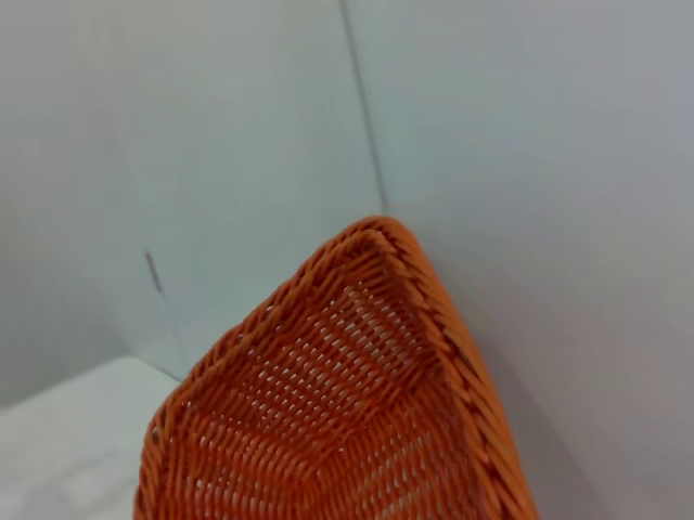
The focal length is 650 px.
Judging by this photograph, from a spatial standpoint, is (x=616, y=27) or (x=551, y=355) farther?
(x=551, y=355)

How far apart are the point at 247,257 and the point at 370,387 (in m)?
0.16

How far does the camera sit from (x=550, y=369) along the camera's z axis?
329 millimetres

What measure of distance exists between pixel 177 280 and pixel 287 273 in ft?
0.72

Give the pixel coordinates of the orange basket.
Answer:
(348, 413)

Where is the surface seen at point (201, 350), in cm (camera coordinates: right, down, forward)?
(-16.1, 9.4, 69.3)

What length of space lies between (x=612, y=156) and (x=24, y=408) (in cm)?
79.7

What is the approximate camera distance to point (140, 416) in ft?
2.42

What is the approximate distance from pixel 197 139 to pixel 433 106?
0.25m

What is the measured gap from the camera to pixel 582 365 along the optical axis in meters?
0.31

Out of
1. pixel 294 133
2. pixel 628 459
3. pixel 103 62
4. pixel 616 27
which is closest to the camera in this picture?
pixel 616 27

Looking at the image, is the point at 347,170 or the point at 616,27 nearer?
the point at 616,27

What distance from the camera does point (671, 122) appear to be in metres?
0.24

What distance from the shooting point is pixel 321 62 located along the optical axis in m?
0.37

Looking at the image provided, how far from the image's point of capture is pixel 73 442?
0.72m

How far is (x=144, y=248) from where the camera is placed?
698 mm

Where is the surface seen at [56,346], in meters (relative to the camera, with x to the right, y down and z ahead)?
(-0.453, 0.129, 1.010)

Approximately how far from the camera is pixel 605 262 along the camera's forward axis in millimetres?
280
